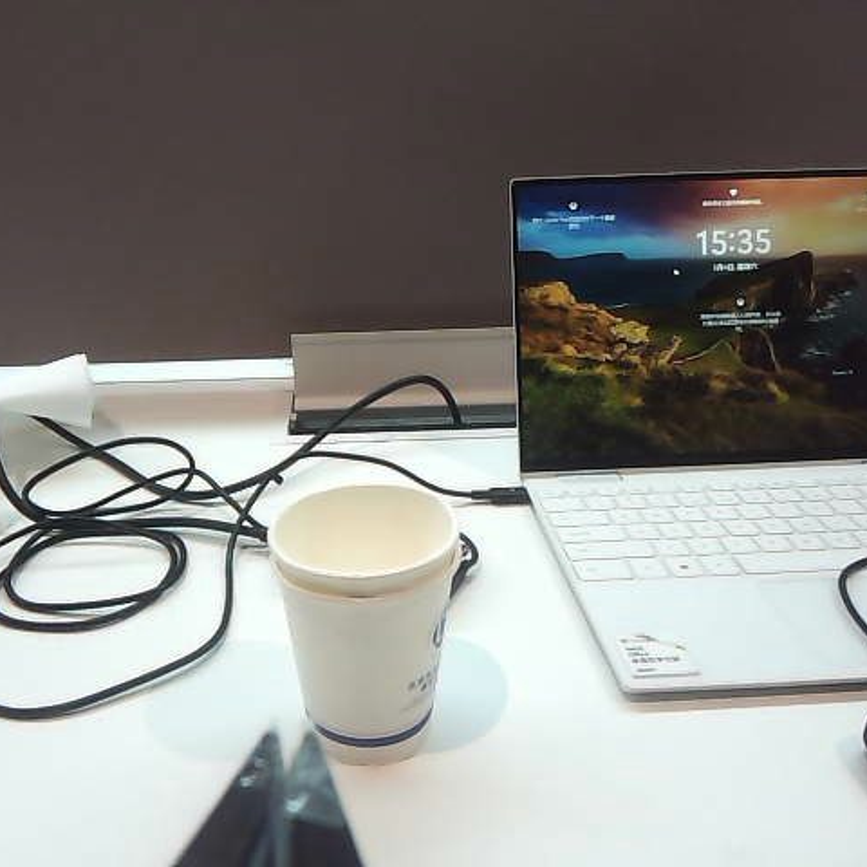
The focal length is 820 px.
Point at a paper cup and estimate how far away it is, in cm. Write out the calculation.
Position in the image: (365, 555)
Edges: (351, 487), (412, 754)
Apparent size = √((412 − 351)² + (754 − 487)²) = 274 px
Real size ≈ 11.0 cm
Distance from the camera = focal length × real size / apparent size = 820 × 11.0 / 274 = 32.9 cm
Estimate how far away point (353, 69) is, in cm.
64.7
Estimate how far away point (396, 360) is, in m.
0.708
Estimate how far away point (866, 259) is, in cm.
55.0
